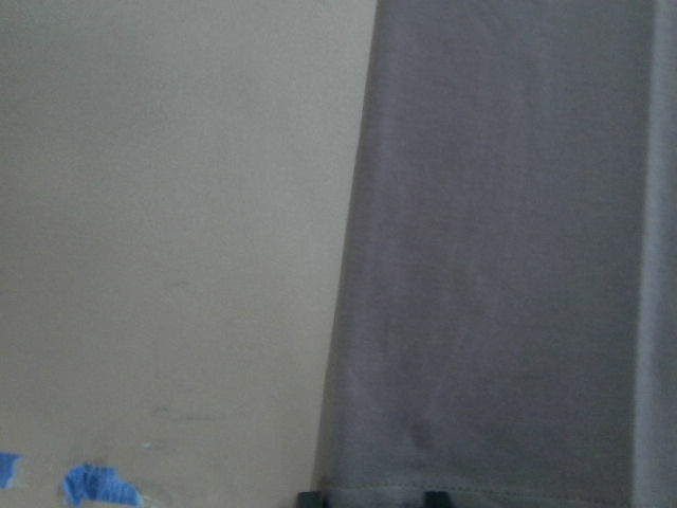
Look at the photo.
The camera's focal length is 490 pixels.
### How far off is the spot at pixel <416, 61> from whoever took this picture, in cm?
17.5

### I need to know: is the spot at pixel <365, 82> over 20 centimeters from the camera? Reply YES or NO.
NO

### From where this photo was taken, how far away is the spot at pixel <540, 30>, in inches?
7.2

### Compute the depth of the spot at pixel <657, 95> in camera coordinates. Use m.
0.186

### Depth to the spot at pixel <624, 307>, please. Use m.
0.177

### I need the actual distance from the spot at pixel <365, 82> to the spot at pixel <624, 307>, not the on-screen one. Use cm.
12.3

